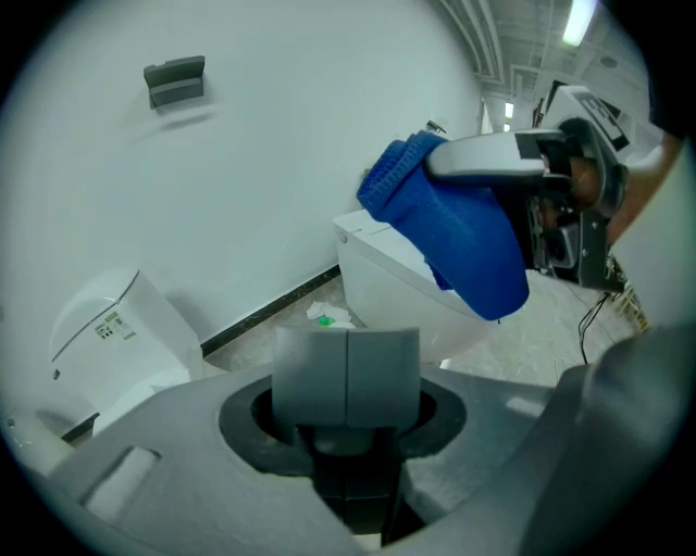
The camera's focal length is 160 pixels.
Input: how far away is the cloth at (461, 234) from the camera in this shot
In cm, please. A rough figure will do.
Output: 10 cm
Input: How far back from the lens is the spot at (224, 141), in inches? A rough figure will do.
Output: 15 in
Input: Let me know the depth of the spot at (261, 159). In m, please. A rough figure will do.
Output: 0.50 m
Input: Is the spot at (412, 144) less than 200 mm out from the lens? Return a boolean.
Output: true
